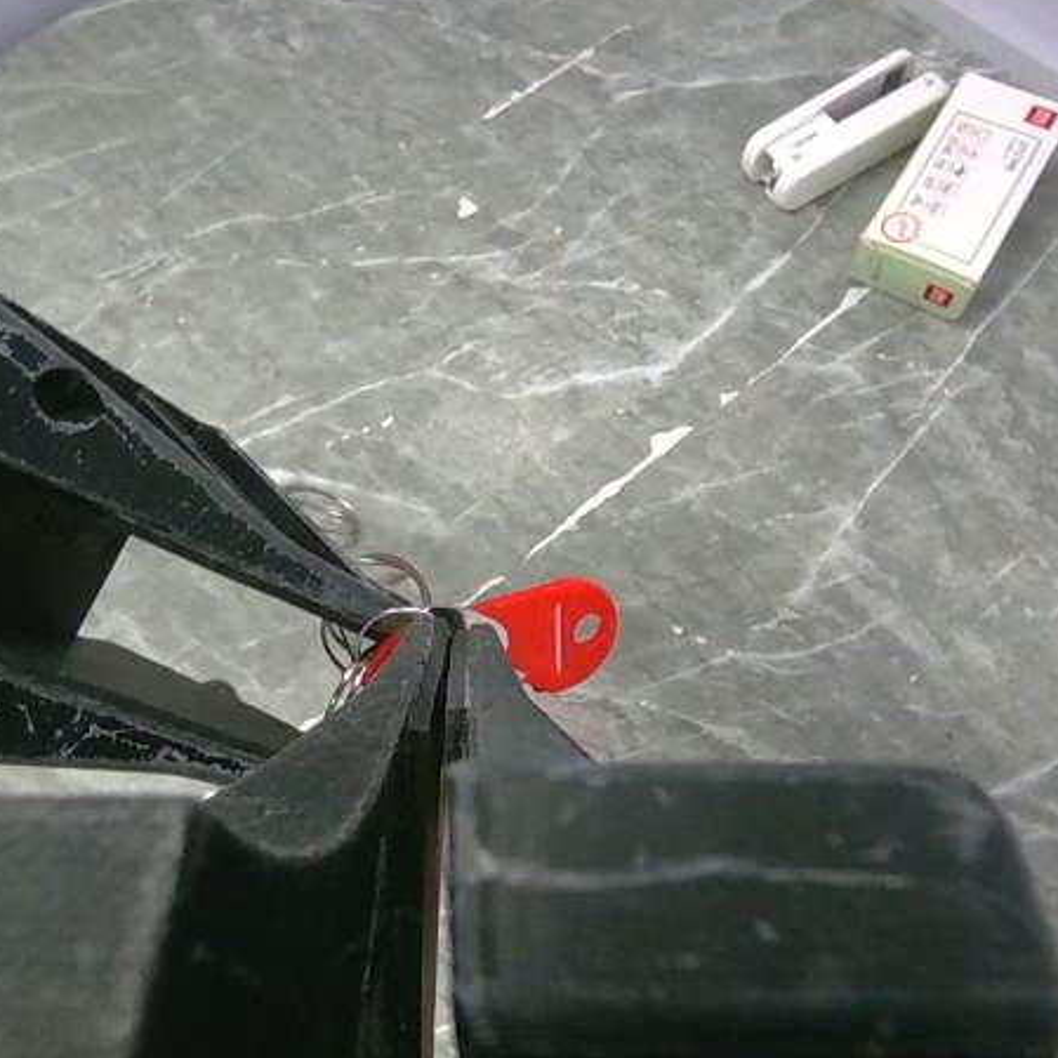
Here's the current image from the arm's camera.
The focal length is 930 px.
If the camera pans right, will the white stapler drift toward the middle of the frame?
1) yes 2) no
1
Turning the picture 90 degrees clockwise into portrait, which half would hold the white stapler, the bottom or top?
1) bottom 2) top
1
